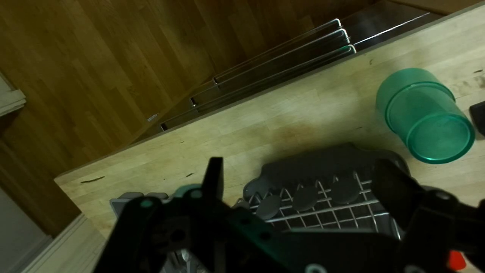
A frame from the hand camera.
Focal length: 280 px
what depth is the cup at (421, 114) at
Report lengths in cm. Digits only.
31.9
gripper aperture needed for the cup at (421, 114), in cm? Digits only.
8.6
